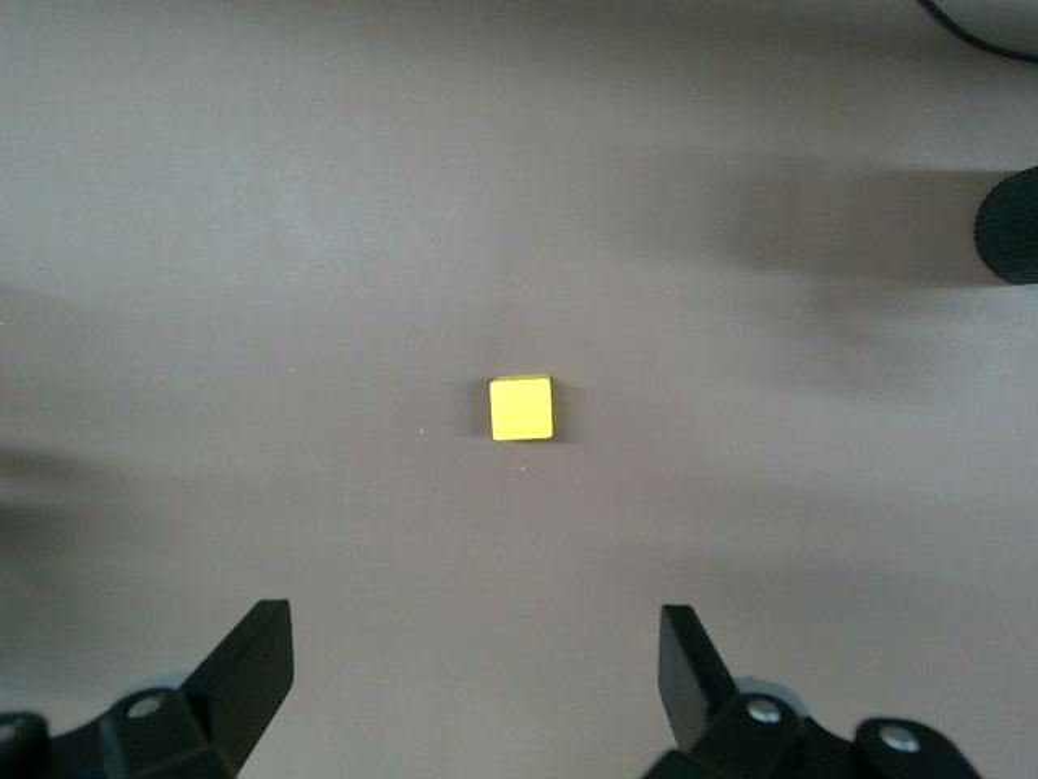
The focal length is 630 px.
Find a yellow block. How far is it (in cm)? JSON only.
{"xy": [521, 398], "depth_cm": 51.5}
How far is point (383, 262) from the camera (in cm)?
55.5
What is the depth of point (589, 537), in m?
0.576
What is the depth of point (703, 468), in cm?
56.3
